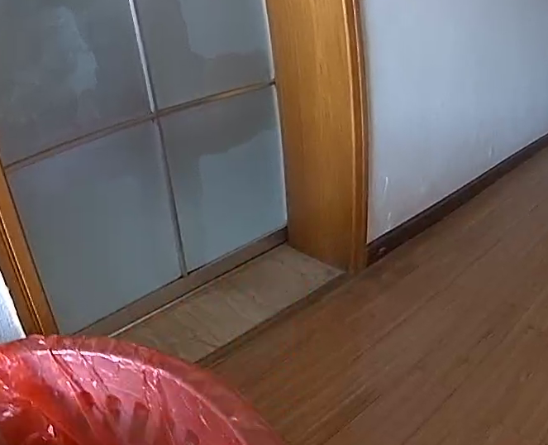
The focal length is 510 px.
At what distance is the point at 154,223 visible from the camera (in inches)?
54.97

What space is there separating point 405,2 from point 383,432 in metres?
1.213

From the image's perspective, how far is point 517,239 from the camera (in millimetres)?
1834

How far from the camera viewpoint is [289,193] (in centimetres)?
168.7

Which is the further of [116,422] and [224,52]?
[224,52]

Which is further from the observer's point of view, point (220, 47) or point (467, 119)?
point (467, 119)

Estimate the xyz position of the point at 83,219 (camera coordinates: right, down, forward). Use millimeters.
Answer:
(-481, -17, 1239)

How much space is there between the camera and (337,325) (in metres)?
1.392

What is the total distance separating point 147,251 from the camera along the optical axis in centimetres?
140.7

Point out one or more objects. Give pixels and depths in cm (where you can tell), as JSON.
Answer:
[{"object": "frosted glass door", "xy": [107, 92]}, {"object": "wooden floor", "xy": [519, 381], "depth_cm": 117.0}]

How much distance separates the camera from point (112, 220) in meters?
1.304

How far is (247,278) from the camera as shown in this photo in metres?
1.601

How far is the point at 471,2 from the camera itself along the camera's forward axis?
1754 millimetres

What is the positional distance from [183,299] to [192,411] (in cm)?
129.5

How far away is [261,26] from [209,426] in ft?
4.639

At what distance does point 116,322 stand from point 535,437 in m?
1.160

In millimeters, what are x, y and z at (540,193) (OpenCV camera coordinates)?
(1292, -207, 2230)

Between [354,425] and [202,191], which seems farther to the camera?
[202,191]
